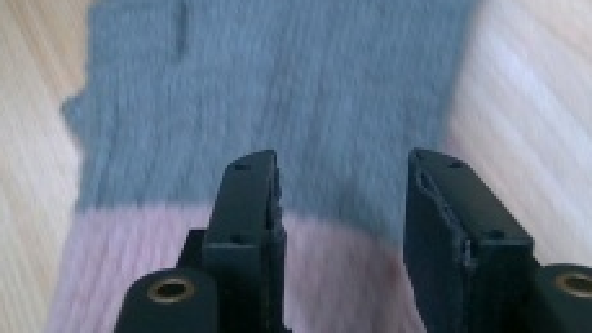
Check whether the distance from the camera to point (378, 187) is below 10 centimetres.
No
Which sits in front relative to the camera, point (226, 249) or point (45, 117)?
Checking point (226, 249) against point (45, 117), the one with less depth is point (226, 249).
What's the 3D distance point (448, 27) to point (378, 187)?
The straight-line distance between point (448, 27) and point (378, 187) is 5.9 centimetres.
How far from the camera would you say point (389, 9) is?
The picture puts point (389, 9) at a depth of 16.1 centimetres.
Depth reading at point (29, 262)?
In camera coordinates, point (29, 262) has a depth of 16.9 centimetres.
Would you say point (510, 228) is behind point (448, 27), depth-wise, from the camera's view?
No
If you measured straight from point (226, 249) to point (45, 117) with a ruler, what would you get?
The 3D distance between point (226, 249) and point (45, 117) comes to 13.5 centimetres.
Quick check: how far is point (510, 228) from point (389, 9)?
Point (510, 228) and point (389, 9) sit about 10.3 centimetres from each other.
